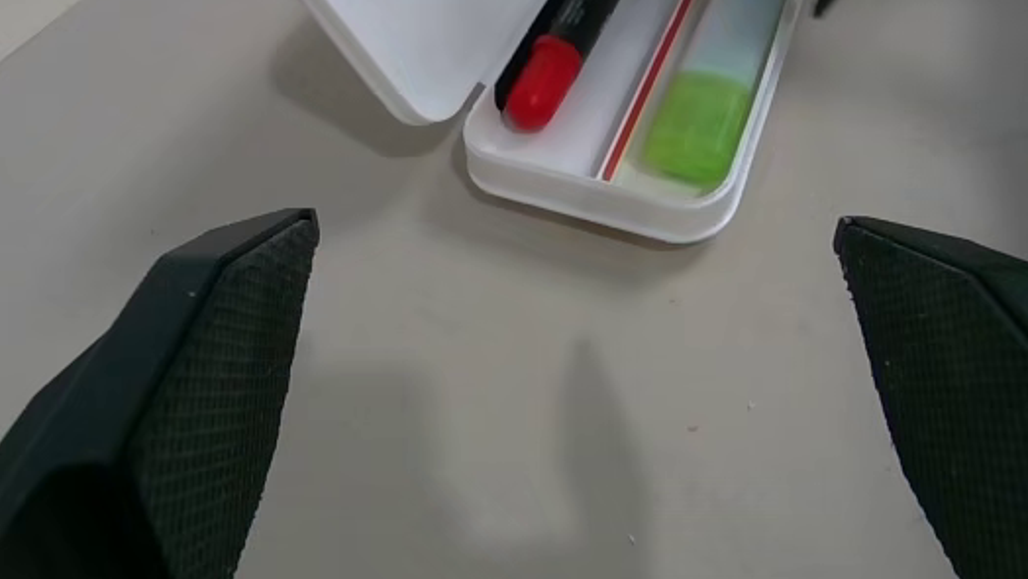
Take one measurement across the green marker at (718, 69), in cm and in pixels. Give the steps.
True size ≈ 2.6 cm
Opposite edges: (684, 56), (755, 84)
Apparent size = √((755 − 684)² + (84 − 56)²) = 76 px
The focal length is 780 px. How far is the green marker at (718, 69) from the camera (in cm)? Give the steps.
Depth = focal length × true size ÷ apparent size = 780 × 2.6 ÷ 76 = 26.7 cm
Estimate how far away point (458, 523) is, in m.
0.184
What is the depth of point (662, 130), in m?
0.244
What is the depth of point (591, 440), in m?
0.193
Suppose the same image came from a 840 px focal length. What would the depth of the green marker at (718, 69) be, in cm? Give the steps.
Depth = focal length × true size ÷ apparent size = 840 × 2.6 ÷ 76 = 28.7 cm
